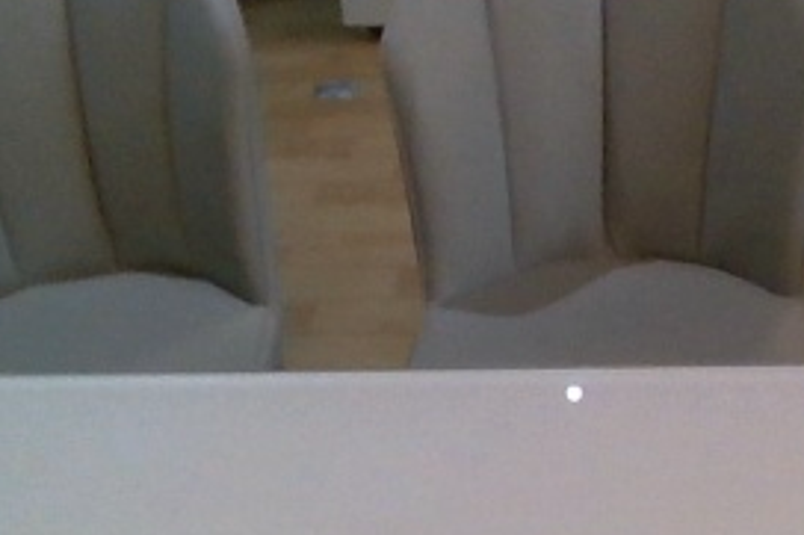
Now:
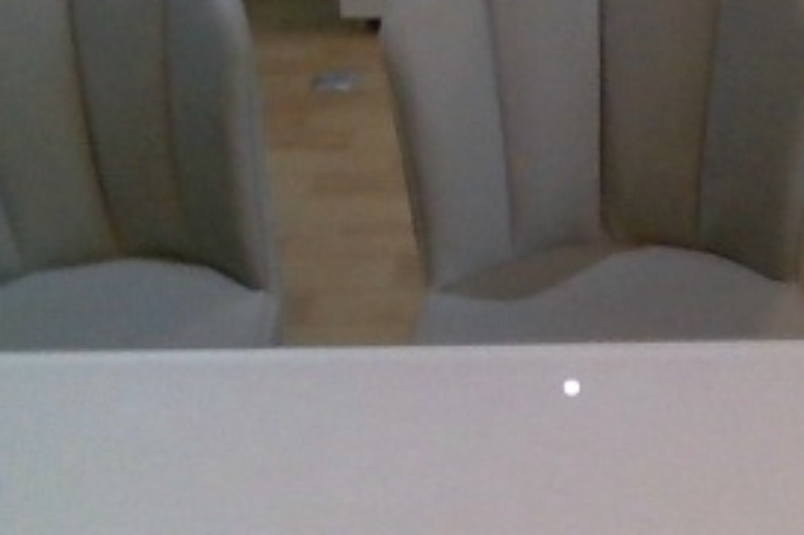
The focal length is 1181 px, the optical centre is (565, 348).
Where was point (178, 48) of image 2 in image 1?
[177, 60]
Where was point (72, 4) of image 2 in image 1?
[70, 15]
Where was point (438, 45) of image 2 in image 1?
[440, 58]
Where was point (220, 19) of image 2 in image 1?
[218, 31]
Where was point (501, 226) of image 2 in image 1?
[502, 239]
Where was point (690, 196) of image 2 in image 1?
[694, 210]
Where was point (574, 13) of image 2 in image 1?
[578, 25]
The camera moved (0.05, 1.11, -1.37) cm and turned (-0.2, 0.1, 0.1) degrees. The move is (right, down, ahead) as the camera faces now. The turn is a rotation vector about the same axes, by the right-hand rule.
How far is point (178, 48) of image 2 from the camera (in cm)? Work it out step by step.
Same point in image 1: (177, 60)
Lens distortion: small
Without the rotation = (177, 60) rotated by (0.2, -0.1, -0.1) degrees = (174, 56)
Shift in y = 56 - 48 = 8 px, too small to triangulate
Depth by eye ~ 119.4 cm
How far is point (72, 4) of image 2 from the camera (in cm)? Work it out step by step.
Same point in image 1: (70, 15)
Lens distortion: small
Without the rotation = (70, 15) rotated by (0.2, -0.1, -0.1) degrees = (66, 11)
Shift in y = 11 - 4 = 7 px, too small to triangulate
Depth by eye ~ 120.6 cm
